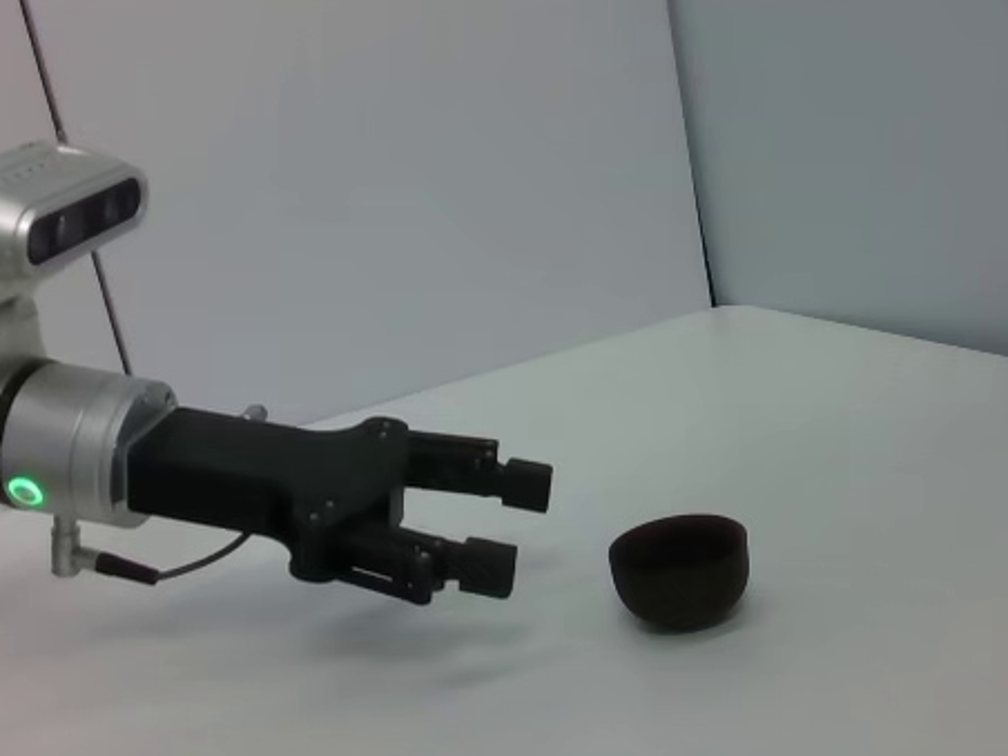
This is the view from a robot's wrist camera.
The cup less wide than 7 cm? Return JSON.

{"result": true}

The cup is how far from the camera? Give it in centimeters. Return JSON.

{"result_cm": 46.7}

